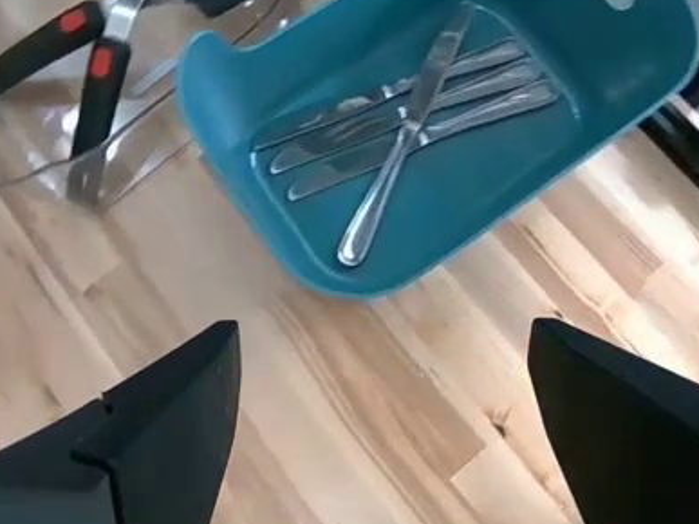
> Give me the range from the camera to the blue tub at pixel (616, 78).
39.7 centimeters.
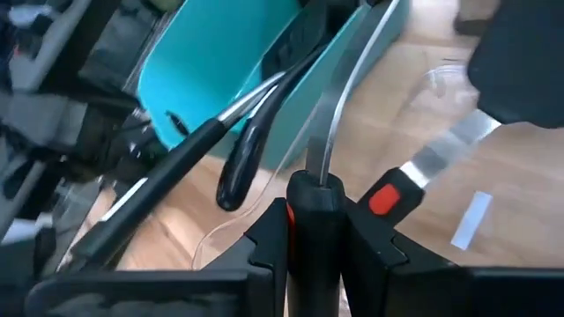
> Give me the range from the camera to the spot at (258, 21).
36.0 centimeters.
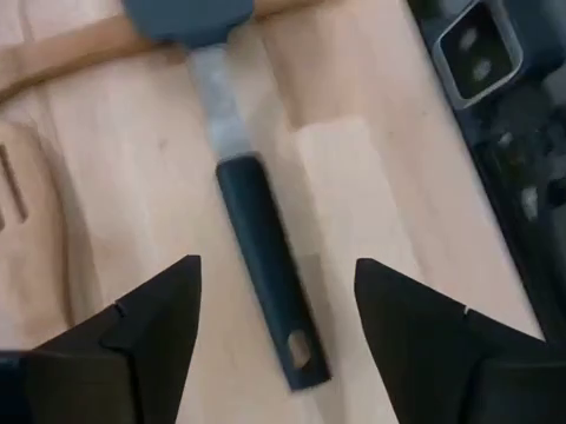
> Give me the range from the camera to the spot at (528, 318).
21.9 centimeters.
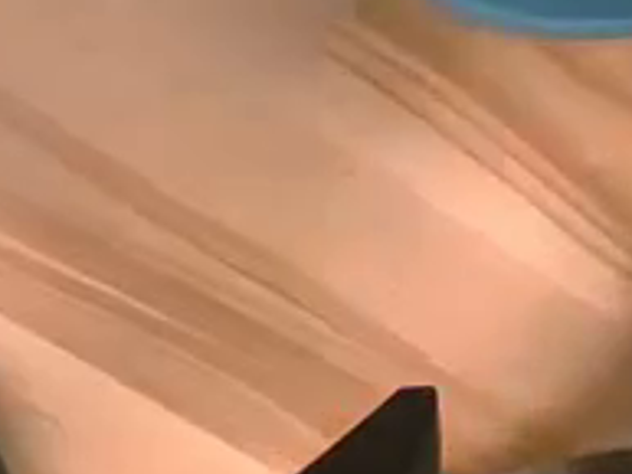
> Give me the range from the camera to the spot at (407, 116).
27.1 centimeters.
